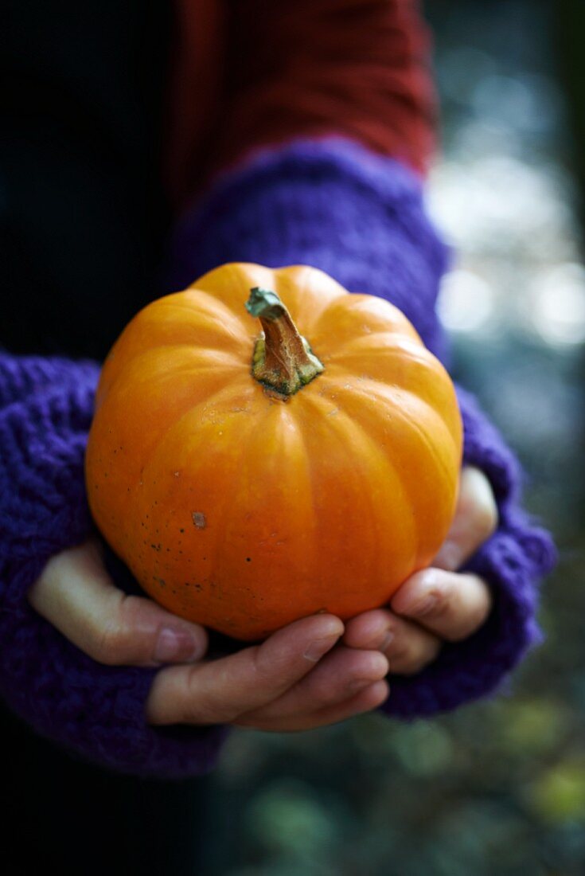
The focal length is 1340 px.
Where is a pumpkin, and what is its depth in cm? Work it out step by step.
Location: (272, 450)
Edges: (88, 445), (459, 453)
Size in the image = sqrt((459 - 88)^2 + (453 - 445)^2) = 371 px
Actual size: about 11.0 cm
Distance = focal length * actual size / size in the image = 1340 * 11.0 / 371 = 39.7 cm
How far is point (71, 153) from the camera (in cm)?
52.5
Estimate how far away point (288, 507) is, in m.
0.38
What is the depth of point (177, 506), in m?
0.39
